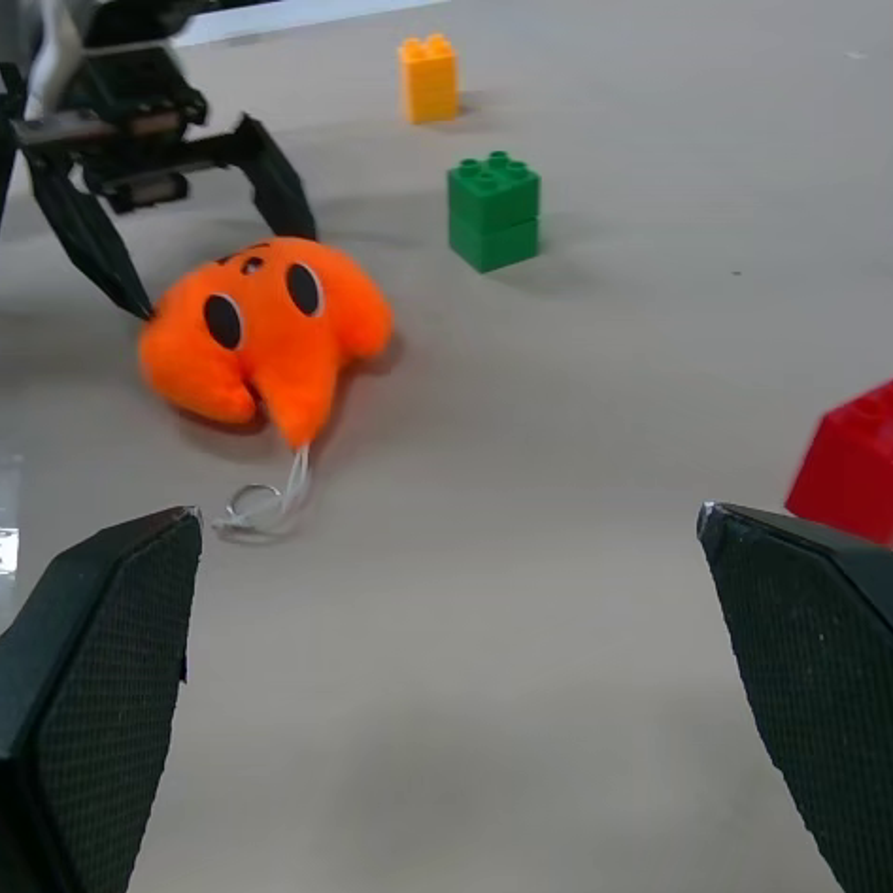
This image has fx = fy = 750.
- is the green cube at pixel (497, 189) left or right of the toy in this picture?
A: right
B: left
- B
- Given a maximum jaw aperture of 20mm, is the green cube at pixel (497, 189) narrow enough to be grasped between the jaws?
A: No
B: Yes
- A
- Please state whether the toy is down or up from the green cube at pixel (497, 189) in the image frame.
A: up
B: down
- B
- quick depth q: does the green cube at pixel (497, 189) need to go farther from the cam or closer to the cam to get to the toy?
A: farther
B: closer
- B
